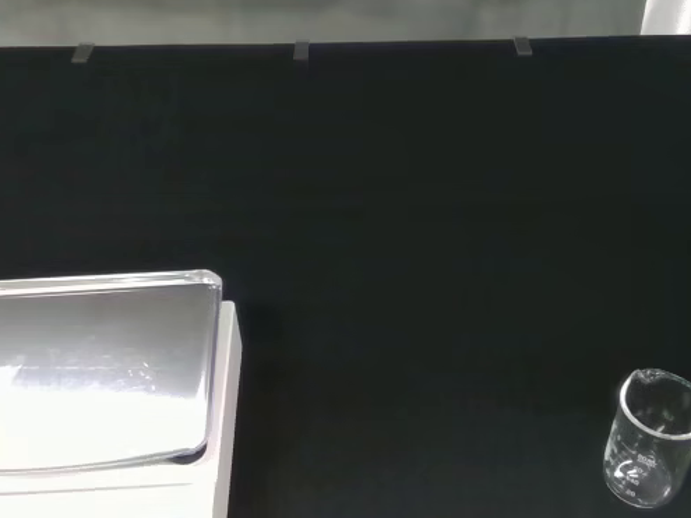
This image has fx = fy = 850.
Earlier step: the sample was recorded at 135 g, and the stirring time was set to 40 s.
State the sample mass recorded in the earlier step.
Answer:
135 g
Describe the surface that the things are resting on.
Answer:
They are resting on a plain, dark black surface with small grey clips or tabs along its far edge.
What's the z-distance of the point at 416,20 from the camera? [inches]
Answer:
It's 52.2 inches away.
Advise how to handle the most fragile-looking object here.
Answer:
Grip the glass beaker gently around its sides and avoid squeezing or knocking it, since it could break.
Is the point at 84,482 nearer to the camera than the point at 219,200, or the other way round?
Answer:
The point at 84,482.
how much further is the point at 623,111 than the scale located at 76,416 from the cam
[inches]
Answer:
Depth difference is 15.3 inches.
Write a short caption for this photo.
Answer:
A clear glass beaker and a white device with a shiny top sit on a black surface.
